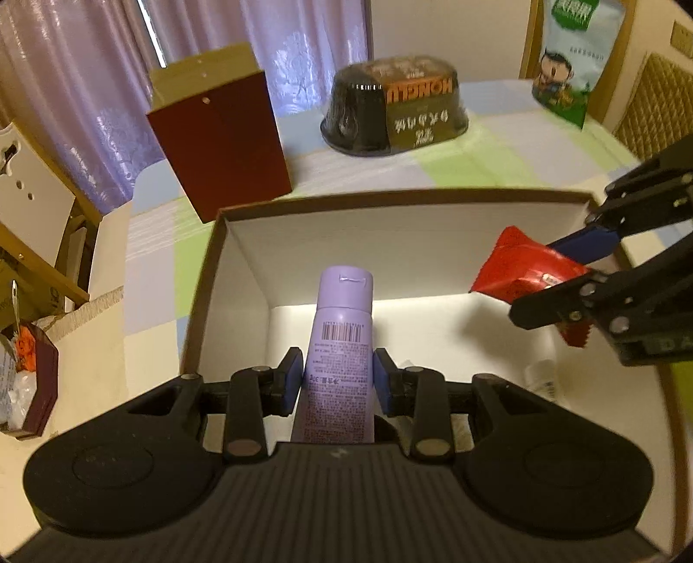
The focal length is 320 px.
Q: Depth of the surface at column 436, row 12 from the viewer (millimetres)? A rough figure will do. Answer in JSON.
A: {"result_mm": 655}
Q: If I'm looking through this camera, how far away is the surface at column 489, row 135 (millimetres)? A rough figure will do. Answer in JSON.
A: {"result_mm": 387}
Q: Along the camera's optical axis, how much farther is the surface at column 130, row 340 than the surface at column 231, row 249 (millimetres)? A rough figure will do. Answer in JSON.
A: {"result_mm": 74}
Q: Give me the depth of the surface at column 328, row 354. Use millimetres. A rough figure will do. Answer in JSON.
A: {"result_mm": 141}
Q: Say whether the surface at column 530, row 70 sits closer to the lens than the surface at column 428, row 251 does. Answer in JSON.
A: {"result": false}
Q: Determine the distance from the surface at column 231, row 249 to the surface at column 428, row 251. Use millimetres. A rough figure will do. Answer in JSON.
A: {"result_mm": 128}
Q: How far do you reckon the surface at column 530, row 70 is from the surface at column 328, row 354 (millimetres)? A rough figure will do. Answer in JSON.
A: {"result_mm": 705}
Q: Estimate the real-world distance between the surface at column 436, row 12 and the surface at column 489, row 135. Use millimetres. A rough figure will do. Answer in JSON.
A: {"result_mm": 612}
